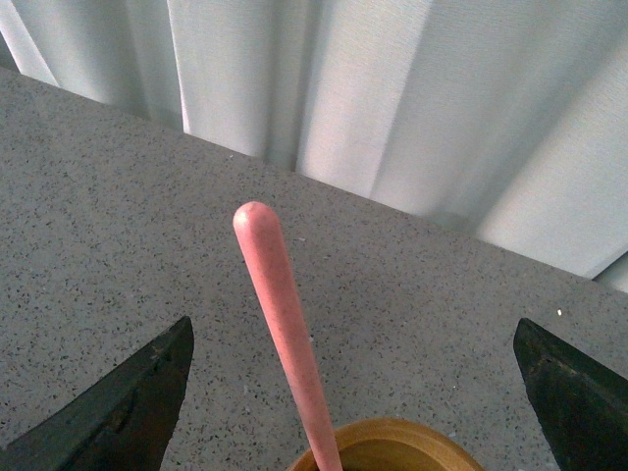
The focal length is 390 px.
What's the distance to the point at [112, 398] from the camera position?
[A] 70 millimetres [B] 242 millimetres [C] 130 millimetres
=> [A]
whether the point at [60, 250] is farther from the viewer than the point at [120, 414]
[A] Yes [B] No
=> [A]
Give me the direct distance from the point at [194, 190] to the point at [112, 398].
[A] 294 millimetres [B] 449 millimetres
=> [A]
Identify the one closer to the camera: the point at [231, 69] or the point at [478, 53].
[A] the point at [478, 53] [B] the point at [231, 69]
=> [A]
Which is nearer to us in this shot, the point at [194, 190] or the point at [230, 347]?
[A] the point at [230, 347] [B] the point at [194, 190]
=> [A]
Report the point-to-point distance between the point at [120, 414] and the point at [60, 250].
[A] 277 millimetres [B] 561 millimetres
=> [A]
